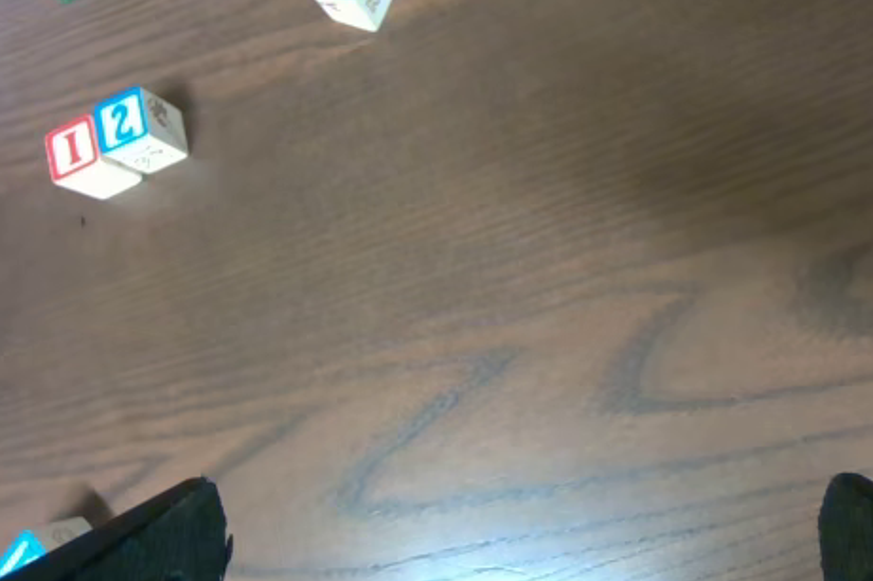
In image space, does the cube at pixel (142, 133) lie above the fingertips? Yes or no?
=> yes
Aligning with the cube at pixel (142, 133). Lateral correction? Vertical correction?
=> left: 19 centimeters and up: 2 centimeters
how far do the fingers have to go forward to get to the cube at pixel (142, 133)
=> ~24 centimeters
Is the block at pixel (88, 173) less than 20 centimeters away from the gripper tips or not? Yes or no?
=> no
